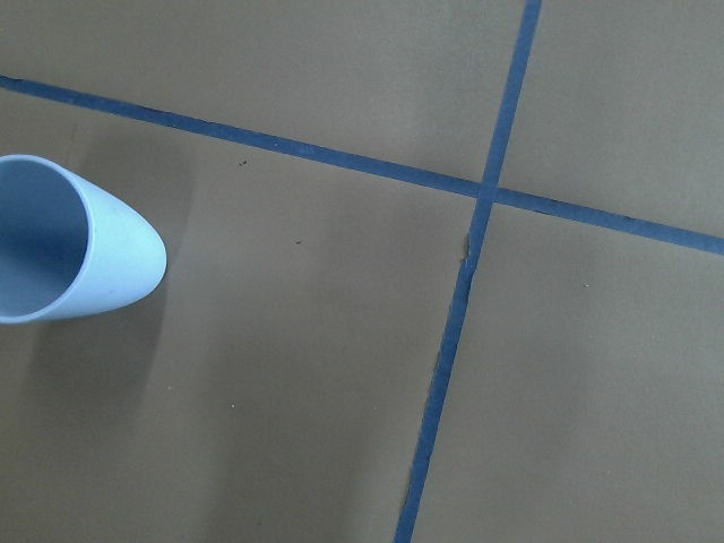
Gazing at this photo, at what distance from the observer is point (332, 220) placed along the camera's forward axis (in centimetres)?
33.7

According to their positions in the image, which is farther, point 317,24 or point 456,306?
point 317,24

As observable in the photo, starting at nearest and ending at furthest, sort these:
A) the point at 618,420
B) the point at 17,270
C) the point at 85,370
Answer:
1. the point at 17,270
2. the point at 618,420
3. the point at 85,370

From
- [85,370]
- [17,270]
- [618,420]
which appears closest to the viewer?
[17,270]

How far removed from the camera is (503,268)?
32.7 cm

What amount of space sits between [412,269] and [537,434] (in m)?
0.126

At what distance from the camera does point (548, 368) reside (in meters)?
0.321

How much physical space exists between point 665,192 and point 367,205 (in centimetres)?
18.6

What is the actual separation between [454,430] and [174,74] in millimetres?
296

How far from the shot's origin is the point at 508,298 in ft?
1.069

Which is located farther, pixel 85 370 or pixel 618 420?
pixel 85 370

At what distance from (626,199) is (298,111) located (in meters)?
0.217

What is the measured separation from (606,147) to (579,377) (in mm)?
145

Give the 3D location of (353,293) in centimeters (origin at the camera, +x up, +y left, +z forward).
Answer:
(-1.5, 0.6, 33.2)

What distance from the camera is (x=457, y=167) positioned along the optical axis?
0.335m

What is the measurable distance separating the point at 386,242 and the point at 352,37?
5.48 inches

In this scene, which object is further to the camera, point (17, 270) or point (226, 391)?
point (226, 391)

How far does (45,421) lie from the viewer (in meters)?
0.338

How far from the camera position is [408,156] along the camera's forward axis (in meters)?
0.338

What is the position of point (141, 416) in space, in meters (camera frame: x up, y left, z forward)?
(-0.094, 0.141, 0.334)

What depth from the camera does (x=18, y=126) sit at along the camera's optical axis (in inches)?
14.07

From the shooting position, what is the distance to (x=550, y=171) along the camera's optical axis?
0.331 meters

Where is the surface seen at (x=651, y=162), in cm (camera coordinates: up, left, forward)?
(6.7, -18.0, 32.7)
